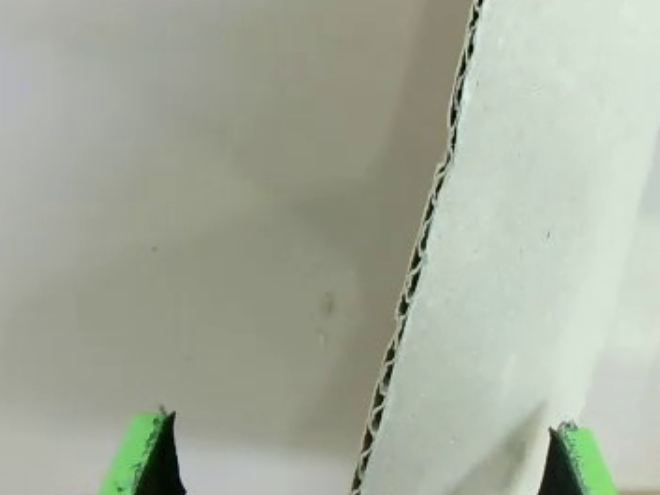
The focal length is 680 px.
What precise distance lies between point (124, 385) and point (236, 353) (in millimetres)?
48

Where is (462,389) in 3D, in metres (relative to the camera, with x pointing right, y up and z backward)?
(0.026, -0.027, -0.128)

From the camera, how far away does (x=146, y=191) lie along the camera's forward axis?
25.0 centimetres

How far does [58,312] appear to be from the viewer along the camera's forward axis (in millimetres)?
248

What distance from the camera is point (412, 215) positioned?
281 mm

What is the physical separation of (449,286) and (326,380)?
0.17 metres

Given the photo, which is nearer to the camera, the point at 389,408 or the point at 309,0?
the point at 389,408

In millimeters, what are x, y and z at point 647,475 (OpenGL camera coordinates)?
(183, -129, -345)

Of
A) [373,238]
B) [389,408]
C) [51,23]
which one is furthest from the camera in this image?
[373,238]

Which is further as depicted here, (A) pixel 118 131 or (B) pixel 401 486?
(A) pixel 118 131

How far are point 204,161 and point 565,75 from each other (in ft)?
0.52

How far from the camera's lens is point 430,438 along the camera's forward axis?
0.13 meters

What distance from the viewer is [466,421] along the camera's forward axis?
5.14 inches

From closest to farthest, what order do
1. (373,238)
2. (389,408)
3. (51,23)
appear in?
(389,408), (51,23), (373,238)

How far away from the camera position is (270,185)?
26.3 centimetres

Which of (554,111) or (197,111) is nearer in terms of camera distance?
(554,111)

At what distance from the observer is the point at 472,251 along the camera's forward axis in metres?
0.12

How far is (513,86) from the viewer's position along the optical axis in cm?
12.0

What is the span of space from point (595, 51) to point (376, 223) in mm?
152

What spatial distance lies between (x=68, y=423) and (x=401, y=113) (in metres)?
0.19

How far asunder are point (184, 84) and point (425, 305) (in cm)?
16.4

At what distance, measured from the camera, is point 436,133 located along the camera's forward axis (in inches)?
10.94

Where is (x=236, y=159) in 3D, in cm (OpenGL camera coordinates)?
(-3.6, 3.4, -25.7)
